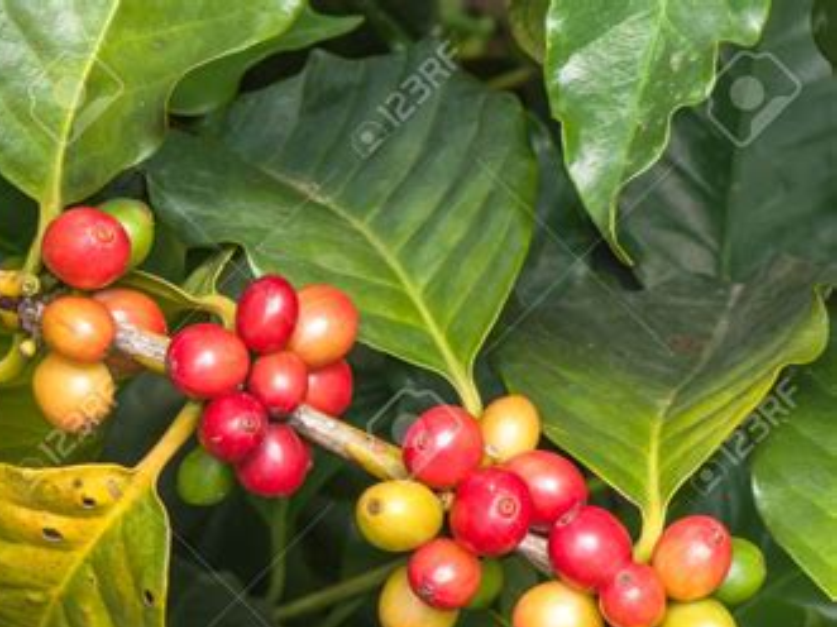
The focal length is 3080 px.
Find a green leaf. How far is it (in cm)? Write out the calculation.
Position in the image: (372, 195)
Opposite edges: (175, 135), (524, 251)
Span in pixels = √((524 − 175)² + (251 − 135)²) = 368 px
Actual span ≈ 7.2 cm
Depth = focal length × actual span ÷ span in pixels = 3080 × 7.2 ÷ 368 = 60.3 cm
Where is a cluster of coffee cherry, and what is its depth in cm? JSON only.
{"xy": [580, 567], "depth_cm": 52.6}
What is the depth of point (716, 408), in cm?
55.7
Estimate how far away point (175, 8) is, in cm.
56.8
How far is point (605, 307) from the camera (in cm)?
60.2
